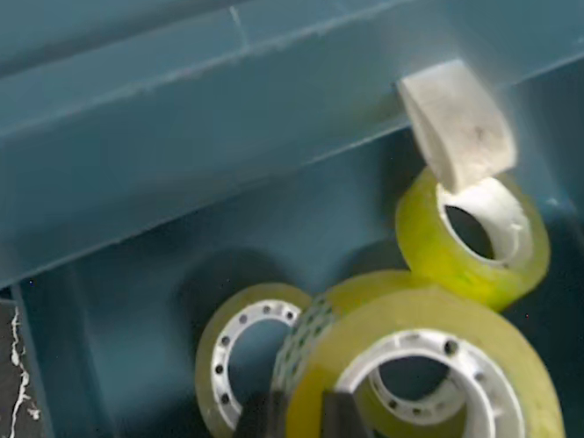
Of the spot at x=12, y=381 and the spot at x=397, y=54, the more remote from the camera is the spot at x=12, y=381.
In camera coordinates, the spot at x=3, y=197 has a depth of 7.9cm.
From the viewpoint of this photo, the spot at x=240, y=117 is 8.7cm away.
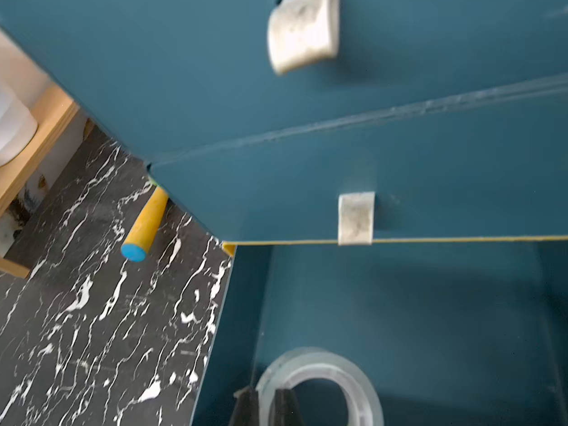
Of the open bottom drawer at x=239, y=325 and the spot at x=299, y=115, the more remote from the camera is the open bottom drawer at x=239, y=325.
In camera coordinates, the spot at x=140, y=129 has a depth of 12.1cm.
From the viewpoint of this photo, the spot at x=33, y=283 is 38.4cm away.
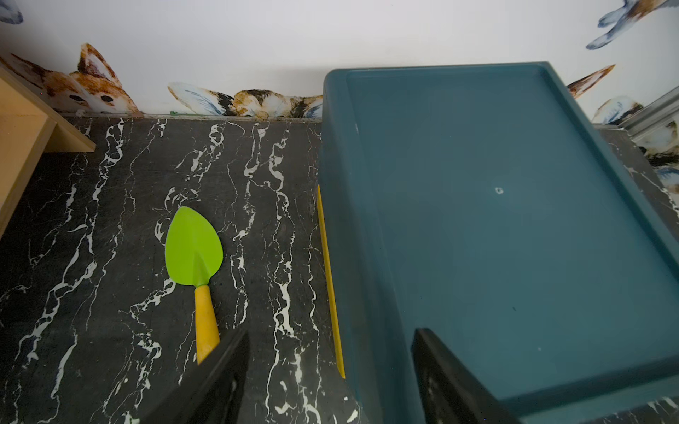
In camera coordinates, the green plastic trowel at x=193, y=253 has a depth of 32.2cm.
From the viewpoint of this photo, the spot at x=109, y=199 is 34.8cm away.
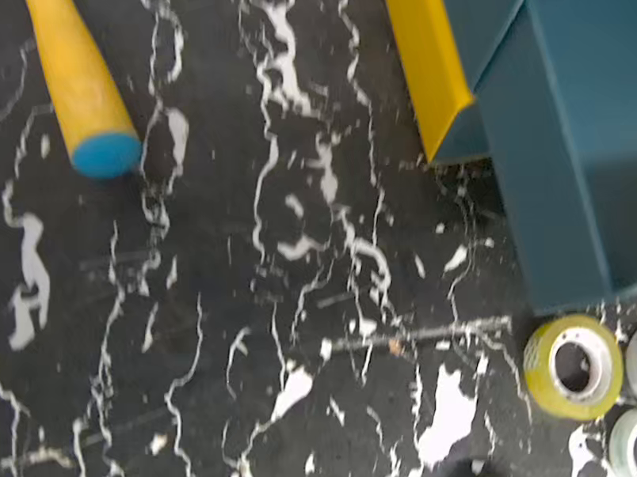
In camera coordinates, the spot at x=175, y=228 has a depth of 27.7cm.
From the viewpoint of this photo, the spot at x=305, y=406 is 25.8cm away.
